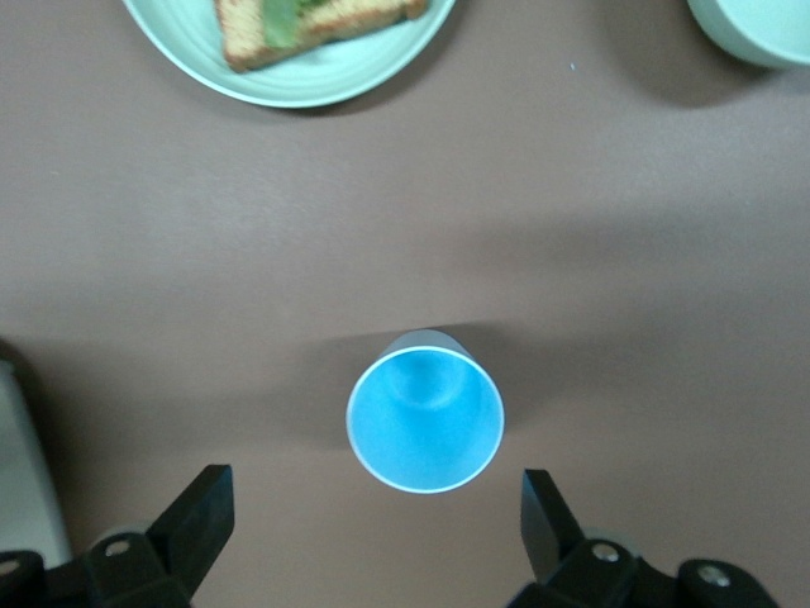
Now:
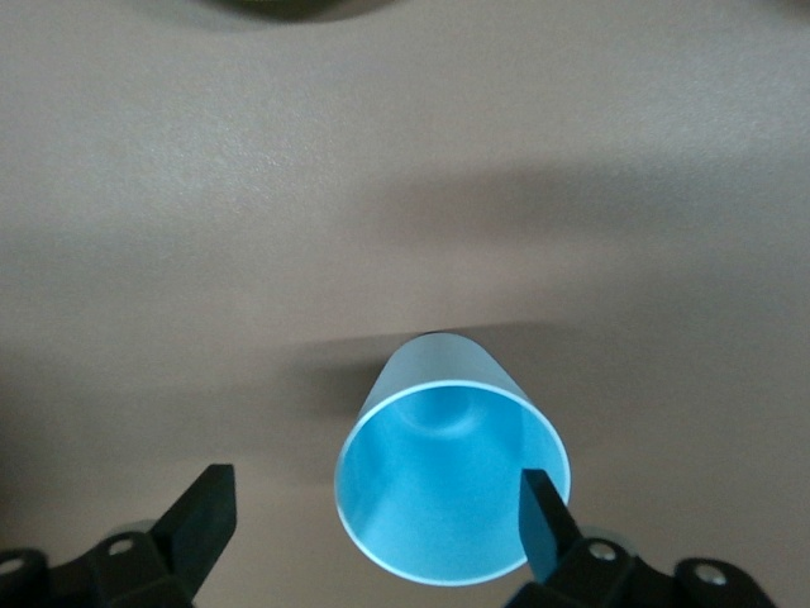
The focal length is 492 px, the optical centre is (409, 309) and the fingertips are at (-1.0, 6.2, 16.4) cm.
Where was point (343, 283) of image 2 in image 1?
[355, 294]
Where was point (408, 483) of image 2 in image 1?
[398, 432]
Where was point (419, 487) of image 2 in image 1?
[406, 432]
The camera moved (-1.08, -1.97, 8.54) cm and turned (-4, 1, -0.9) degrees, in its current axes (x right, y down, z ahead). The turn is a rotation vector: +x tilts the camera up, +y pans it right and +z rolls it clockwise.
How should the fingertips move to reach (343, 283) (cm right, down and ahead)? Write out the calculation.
Same point in image 1: (355, 294)
Lens distortion: small
With the camera's turn undone = (355, 294) rotated by (4, -1, 0.9) degrees = (347, 259)
Parallax in y = 259 - 283 = -24 px
Pixels from centre = 259 - 309 = -50 px
Depth = (focal length · move down - pixels from centre · move ahead) / parallax = (492 · (-1.97) - (-50) · 8.54) / (-24) = (-969.24 - (-427)) / (-24) = -542.24 / (-24) = 22.6 cm
Right of the camera = (x - centre x) · depth / focal length = (343 - 409) · 22.6 / 492 = -3.0 cm
Down from the camera = (y - centre y) · depth / focal length = (283 - 309) · 22.6 / 492 = -1.2 cm
Offset = (right, down, depth) - fingertips = (-3.0, -1.2, 22.6) - (-1.0, 6.2, 16.4) = (-2.0, -7.4, 6.2) cm
Between the fingers? no
